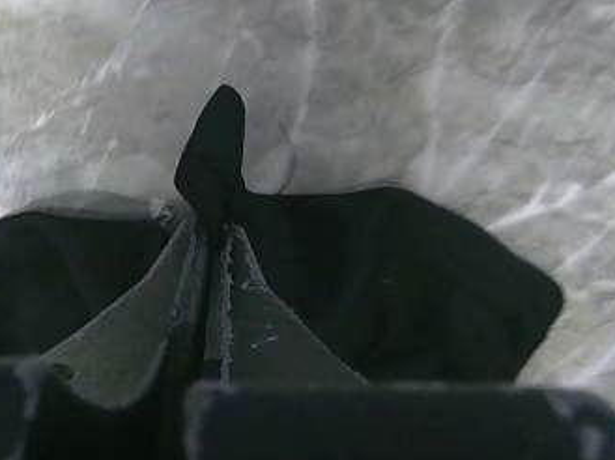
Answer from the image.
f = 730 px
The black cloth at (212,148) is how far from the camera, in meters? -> The camera is 0.170m from the black cloth at (212,148).
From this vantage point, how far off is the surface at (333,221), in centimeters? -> 18.4cm, roughly.
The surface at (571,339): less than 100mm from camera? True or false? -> False.
